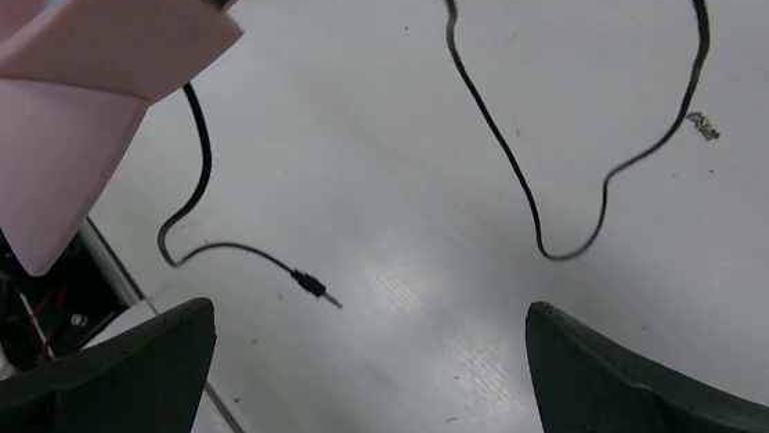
What's the distance to the pink headband from the camera position (centimeters)? Digits only.
11.5
From the jaws, how far left or right is the pink headband (centimeters)? Digits only. Use signs: + is right.
-6.2
